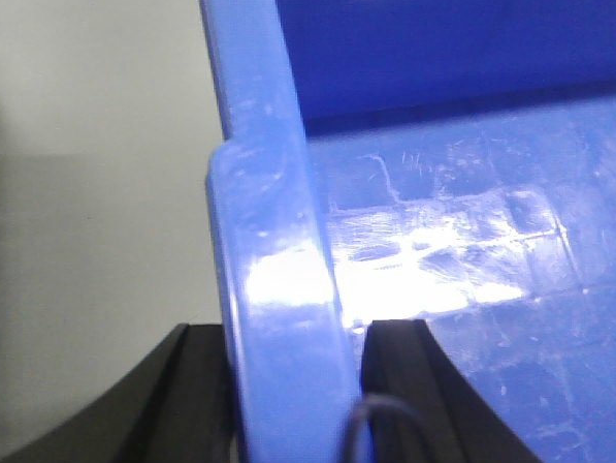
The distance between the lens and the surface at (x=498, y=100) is 30.3 cm.
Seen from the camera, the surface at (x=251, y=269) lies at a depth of 9.6 cm.
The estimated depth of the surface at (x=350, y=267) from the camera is 27.9 cm.
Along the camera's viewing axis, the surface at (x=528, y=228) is 28.2 cm out.
